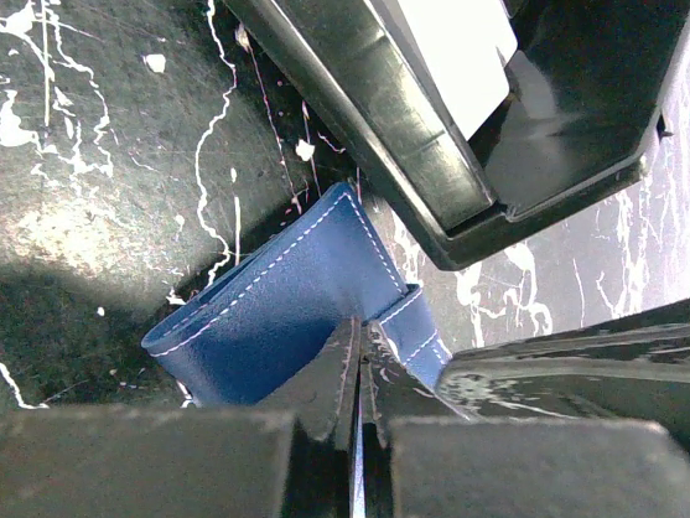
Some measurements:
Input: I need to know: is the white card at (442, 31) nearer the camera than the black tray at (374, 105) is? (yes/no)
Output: no
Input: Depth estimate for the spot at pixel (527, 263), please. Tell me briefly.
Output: 245 mm.
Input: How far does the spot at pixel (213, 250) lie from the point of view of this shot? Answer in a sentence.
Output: The spot at pixel (213, 250) sits about 136 mm away.
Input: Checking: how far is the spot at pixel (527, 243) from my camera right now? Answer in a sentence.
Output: It's about 245 mm away.
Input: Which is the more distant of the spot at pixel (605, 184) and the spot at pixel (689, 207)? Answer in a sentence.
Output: The spot at pixel (689, 207) is the more distant one.
